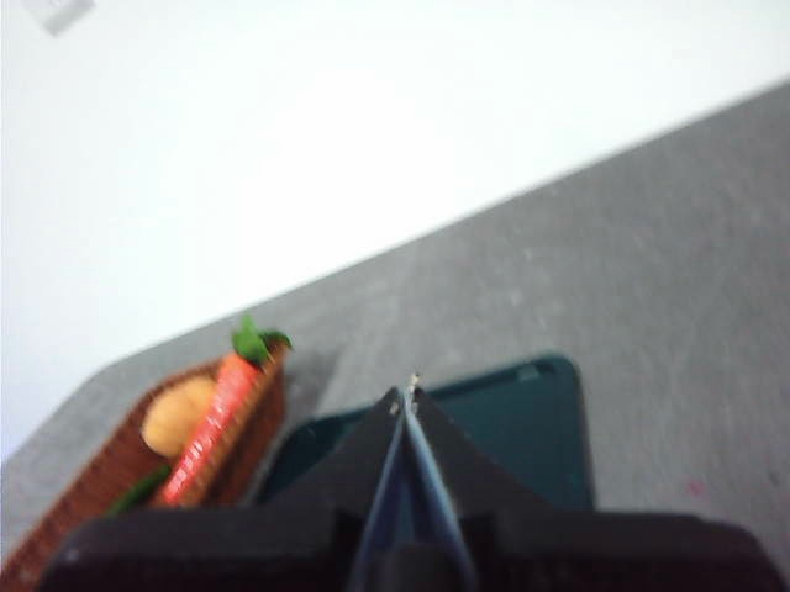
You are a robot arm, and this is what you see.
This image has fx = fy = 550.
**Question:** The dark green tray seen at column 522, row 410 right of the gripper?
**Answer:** Yes.

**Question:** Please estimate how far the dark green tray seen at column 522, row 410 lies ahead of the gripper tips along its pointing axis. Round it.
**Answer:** 24 centimetres.

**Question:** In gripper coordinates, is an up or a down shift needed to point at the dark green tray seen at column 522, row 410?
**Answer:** Down.

